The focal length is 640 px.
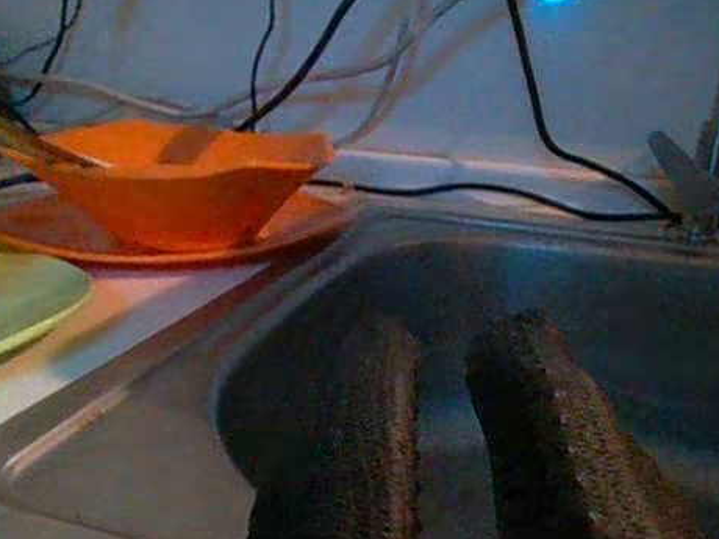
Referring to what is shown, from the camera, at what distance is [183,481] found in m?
0.17

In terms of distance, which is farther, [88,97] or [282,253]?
[88,97]

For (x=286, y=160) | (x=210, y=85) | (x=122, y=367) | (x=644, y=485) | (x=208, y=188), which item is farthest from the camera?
(x=210, y=85)

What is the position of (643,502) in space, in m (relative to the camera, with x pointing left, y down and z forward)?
(-0.028, 0.023, 0.060)

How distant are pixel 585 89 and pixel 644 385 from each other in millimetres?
232

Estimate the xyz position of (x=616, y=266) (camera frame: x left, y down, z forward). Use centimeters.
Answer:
(-18.2, -0.3, 43.2)

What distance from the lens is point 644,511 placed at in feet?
0.19

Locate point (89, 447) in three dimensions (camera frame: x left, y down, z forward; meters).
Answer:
(0.080, 0.053, 0.190)

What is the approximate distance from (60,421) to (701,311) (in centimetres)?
39.4

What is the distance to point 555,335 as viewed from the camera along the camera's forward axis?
91 mm

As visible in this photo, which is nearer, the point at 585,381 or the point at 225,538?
the point at 585,381

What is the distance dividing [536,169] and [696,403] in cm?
22.3

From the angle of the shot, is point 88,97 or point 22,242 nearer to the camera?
point 22,242

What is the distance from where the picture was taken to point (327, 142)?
43.1 centimetres

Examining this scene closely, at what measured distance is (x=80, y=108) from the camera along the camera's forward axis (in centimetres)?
65.3

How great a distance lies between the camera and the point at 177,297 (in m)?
0.32

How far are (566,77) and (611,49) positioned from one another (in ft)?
0.12

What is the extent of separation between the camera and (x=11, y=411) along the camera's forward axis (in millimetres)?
211

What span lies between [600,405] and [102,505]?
139mm

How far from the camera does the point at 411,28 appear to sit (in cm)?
51.8

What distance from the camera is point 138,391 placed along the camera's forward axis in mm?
223

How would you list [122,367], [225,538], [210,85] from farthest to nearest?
[210,85] > [122,367] > [225,538]

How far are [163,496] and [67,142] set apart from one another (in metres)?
0.32
